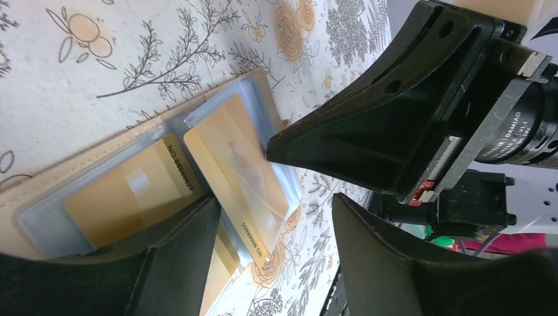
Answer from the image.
Prompt: lateral delta fingertips to the card at pixel (x=150, y=187)
Tell me briefly.
Response: Looks like 5.5 centimetres to the left.

Prompt: How much distance separates the camera from the card at pixel (x=150, y=187)? Tell me briefly.
Response: About 12.4 centimetres.

